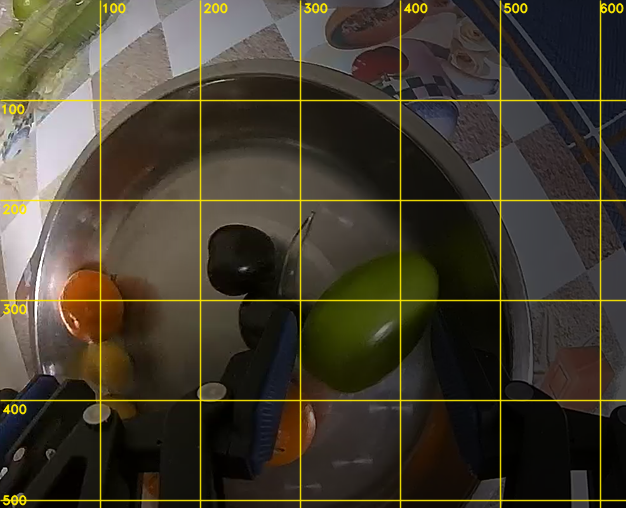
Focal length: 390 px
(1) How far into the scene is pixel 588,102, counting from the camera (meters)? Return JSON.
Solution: {"result_m": 0.132}
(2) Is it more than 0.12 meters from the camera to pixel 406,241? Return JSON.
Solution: {"result": true}
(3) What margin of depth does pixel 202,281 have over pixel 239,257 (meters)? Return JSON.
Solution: {"result_m": 0.030}
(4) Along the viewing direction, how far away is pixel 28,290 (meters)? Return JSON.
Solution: {"result_m": 0.222}
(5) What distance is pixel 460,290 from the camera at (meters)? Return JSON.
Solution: {"result_m": 0.131}
